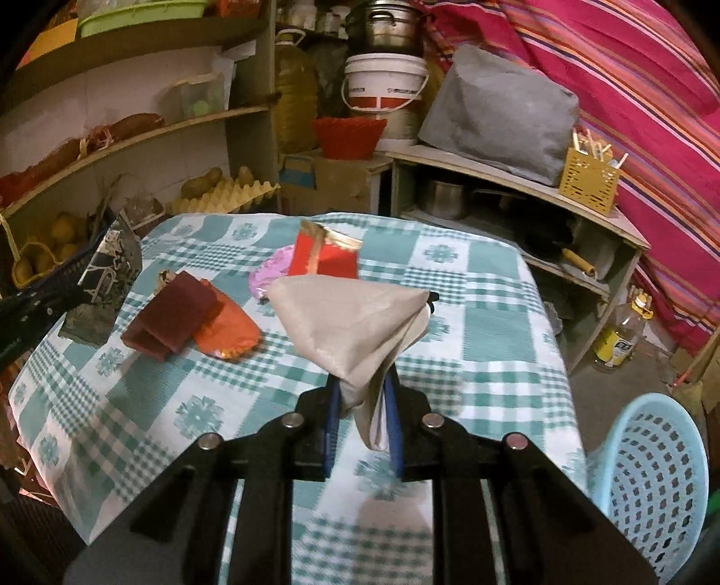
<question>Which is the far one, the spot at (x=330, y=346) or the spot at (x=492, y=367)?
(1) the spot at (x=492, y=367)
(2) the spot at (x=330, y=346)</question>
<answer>(1) the spot at (x=492, y=367)</answer>
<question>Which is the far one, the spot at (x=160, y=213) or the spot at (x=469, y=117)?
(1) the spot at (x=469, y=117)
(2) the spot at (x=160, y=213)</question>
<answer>(1) the spot at (x=469, y=117)</answer>
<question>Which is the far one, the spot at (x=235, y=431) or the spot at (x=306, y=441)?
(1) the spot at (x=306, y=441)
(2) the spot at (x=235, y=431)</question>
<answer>(2) the spot at (x=235, y=431)</answer>
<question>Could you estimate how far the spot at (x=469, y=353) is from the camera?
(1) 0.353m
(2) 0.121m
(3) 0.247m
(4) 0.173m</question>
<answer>(3) 0.247m</answer>
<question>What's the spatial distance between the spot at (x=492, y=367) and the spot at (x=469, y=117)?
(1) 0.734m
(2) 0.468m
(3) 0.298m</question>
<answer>(1) 0.734m</answer>
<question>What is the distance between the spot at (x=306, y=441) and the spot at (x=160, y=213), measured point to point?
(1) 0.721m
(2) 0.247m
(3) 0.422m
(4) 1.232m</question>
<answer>(1) 0.721m</answer>
